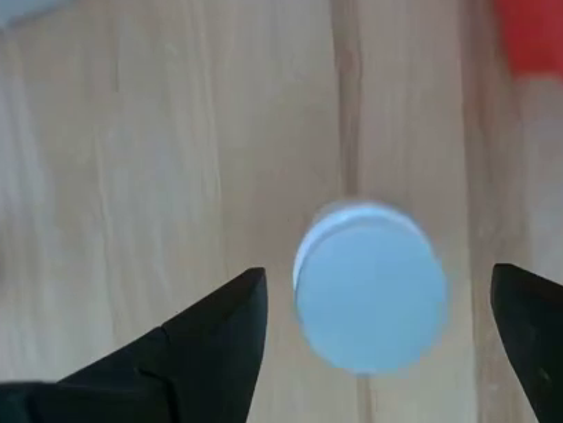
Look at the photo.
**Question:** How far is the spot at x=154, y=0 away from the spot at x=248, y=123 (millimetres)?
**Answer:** The distance from the spot at x=154, y=0 to the spot at x=248, y=123 is 57 mm.

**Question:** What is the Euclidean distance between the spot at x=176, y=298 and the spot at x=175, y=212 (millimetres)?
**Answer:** The direct distance between the spot at x=176, y=298 and the spot at x=175, y=212 works out to 33 mm.

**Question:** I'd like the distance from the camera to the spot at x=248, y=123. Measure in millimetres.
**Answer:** The spot at x=248, y=123 lies at roughly 170 mm from the camera.

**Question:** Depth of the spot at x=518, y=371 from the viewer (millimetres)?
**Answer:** Along the camera's viewing axis, the spot at x=518, y=371 is 90 mm out.

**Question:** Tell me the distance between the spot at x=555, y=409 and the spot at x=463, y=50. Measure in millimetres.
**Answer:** The spot at x=555, y=409 and the spot at x=463, y=50 sit about 129 mm from each other.

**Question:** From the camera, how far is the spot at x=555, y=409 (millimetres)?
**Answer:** The distance from the camera to the spot at x=555, y=409 comes out to 76 mm.

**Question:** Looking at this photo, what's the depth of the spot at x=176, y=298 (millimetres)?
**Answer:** The camera is separated from the spot at x=176, y=298 by 179 mm.

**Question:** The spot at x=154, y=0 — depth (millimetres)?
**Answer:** From the lens, the spot at x=154, y=0 is about 170 mm away.

